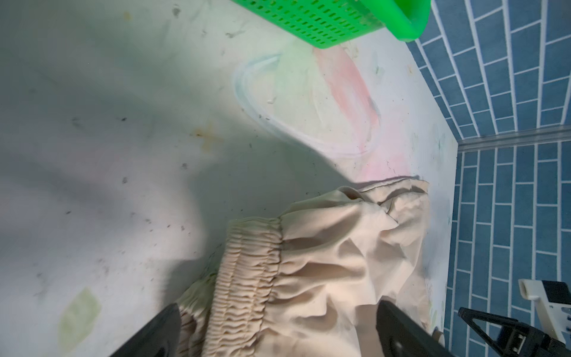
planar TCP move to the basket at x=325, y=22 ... right 45 mm; up 135 mm
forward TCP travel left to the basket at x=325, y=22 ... 163 mm
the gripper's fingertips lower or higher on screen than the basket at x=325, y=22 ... lower
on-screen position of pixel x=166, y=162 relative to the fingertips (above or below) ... above
